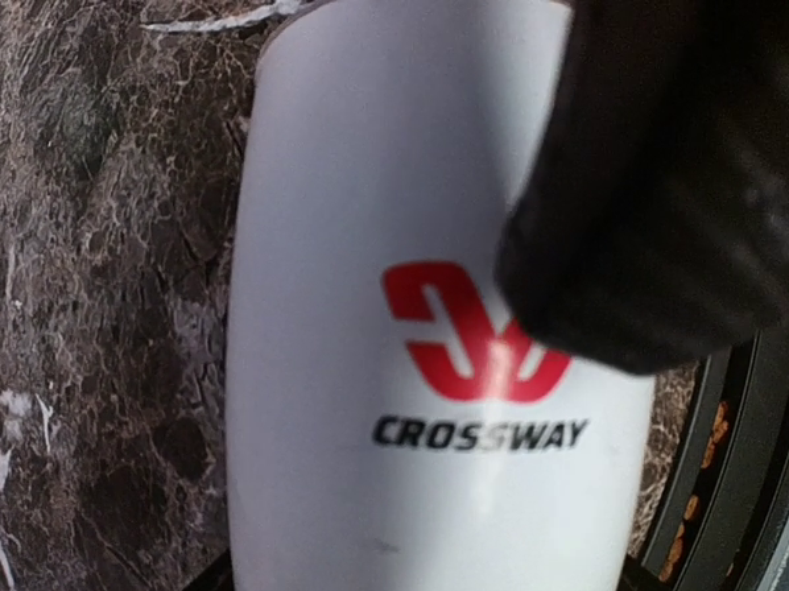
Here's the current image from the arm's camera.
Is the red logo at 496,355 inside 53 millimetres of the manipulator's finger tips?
No

